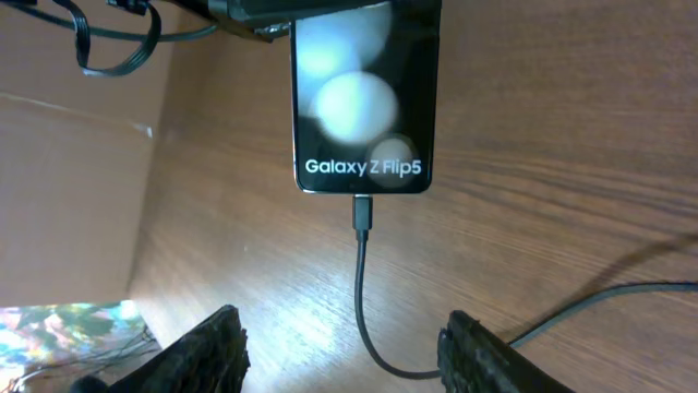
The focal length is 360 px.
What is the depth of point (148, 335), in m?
2.241
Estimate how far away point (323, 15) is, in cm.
16.5
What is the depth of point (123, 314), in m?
2.231
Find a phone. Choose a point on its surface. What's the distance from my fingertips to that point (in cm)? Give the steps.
Where the fingertips would meet: at (345, 325), depth ≈ 9.5 cm
Phone: at (364, 49), depth ≈ 16.7 cm
Forward = object depth - fingertip depth = 16.7 - 9.5 = 7.2 cm
Right of the fingertips ≈ 0.9 cm
Down from the fingertips ≈ -10.4 cm
Total distance = √(forward² + right² + down²) = √(7.2² + 0.9² + (-10.4)²) = 12.7 cm
